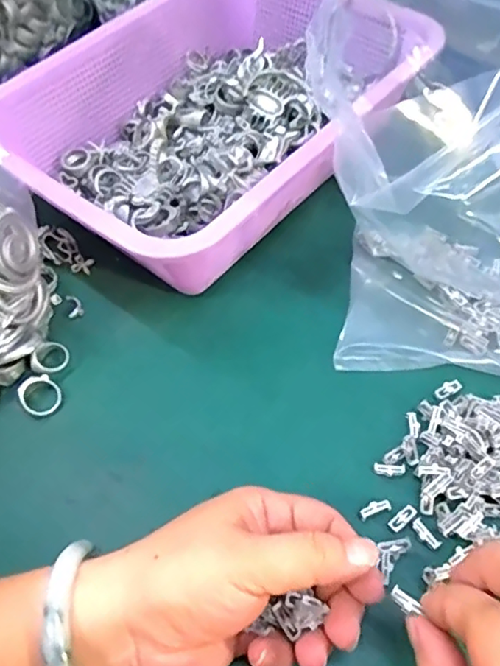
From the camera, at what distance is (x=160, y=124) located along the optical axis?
1.497ft

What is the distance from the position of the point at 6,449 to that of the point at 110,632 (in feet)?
0.52

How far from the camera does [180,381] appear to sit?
366mm

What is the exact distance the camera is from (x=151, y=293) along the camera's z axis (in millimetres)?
408

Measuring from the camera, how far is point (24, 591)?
237 mm

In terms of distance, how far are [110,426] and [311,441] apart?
0.395 feet

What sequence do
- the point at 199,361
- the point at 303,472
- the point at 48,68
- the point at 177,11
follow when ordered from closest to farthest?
the point at 303,472, the point at 199,361, the point at 48,68, the point at 177,11

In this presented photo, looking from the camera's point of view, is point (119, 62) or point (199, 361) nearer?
point (199, 361)

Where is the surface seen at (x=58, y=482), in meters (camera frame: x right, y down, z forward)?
(-0.110, 0.086, 0.334)

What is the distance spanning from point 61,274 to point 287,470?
0.21 metres

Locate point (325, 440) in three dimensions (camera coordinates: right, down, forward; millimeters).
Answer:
(44, 62, 338)

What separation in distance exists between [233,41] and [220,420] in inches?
14.61

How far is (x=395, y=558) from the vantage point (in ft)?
0.96

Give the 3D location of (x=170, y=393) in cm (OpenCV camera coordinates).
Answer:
(-4.9, 3.7, 36.3)

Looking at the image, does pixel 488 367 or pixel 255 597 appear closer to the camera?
pixel 255 597

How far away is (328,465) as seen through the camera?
32.8 cm

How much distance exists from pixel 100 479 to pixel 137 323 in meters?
0.11

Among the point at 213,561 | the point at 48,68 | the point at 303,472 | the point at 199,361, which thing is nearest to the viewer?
the point at 213,561

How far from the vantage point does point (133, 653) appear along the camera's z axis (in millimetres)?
226

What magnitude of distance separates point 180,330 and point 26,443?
0.383 feet

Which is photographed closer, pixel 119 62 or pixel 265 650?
pixel 265 650

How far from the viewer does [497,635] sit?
0.622ft

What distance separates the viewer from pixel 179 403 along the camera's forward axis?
1.179 ft
